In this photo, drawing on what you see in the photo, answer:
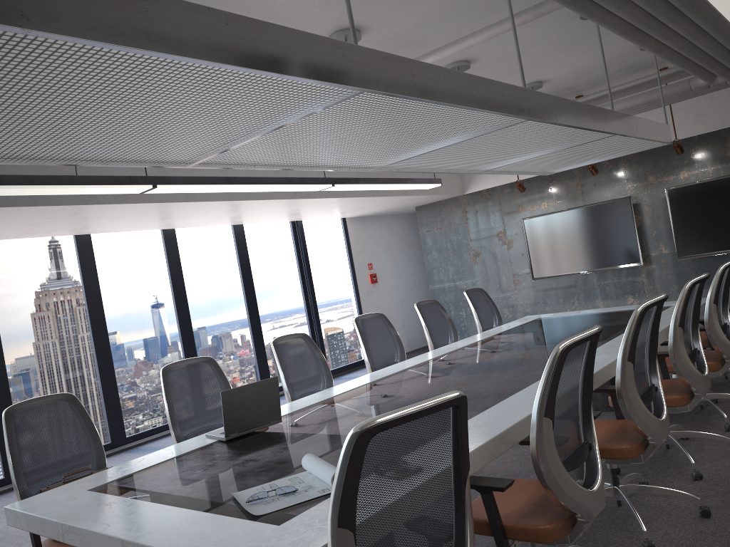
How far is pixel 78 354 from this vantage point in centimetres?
718

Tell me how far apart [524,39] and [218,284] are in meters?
5.16

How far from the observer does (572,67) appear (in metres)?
6.85

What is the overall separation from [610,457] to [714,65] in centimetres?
416

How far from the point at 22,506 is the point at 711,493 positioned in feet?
11.5

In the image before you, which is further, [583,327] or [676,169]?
[676,169]

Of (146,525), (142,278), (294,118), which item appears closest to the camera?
(146,525)

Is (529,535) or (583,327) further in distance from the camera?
(583,327)

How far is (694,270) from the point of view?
27.0 ft

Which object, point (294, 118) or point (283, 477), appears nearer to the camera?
point (283, 477)

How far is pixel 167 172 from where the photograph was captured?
6.13 metres

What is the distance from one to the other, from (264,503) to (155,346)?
6025 millimetres

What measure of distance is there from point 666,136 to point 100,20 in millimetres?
5900

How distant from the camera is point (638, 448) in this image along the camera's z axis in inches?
124

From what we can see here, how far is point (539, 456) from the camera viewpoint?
2330 mm

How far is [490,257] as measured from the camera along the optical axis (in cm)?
1010

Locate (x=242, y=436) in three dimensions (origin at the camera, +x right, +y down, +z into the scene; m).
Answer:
(-0.68, 0.91, 3.53)

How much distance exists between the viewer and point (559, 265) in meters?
9.25

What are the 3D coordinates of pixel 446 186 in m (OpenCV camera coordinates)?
(1.28, -1.36, 9.90)

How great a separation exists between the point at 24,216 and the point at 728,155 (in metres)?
7.89

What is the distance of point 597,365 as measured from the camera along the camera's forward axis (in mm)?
3745

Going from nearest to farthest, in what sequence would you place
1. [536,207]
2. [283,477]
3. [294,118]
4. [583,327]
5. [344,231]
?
[283,477] < [294,118] < [583,327] < [536,207] < [344,231]

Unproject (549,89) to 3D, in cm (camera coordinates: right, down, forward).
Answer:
(223, -223, 766)
